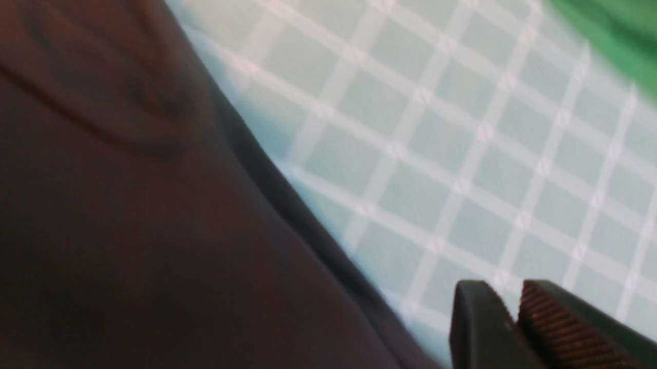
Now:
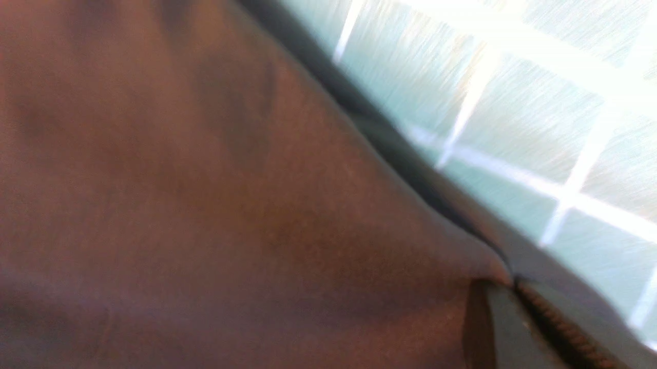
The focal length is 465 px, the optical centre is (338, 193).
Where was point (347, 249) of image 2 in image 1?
out of view
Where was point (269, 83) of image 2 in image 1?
[319, 283]
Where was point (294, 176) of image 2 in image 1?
[331, 344]
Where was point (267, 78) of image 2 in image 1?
[318, 279]
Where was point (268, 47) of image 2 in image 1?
[320, 260]
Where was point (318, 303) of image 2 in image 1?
out of view
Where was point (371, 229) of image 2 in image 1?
out of view
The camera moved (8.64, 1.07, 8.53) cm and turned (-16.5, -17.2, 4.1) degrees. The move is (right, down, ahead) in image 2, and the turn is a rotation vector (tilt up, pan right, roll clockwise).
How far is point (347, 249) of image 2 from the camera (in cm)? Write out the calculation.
Same point in image 1: out of view, so can't triangulate
Depth: about 15.3 cm
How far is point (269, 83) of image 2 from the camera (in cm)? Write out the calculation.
Same point in image 1: (319, 283)
Lens distortion: small
Without the rotation = (319, 283) rotated by (16.5, 17.2, -4.1) degrees = (463, 144)
Parallax in x = 463 - 269 = 194 px
Pixels from centre = 463 - 338 = 125 px
Depth = (focal length * move right - pixels from centre * move ahead) / parallax = (465 * 8.64 - 125 * 8.53) / 194 = (4017.6 - 1066.25) / 194 = 2951.35 / 194 = 15.2 cm
